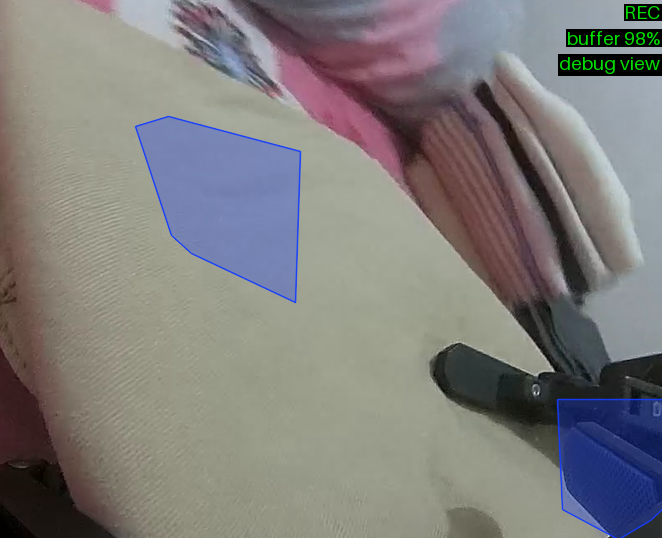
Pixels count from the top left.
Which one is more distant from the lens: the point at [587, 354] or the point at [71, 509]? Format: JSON {"value": "point at [587, 354]"}
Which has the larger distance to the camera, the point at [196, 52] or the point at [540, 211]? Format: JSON {"value": "point at [540, 211]"}
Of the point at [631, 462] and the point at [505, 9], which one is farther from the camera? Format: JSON {"value": "point at [505, 9]"}
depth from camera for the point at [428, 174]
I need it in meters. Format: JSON {"value_m": 0.768}
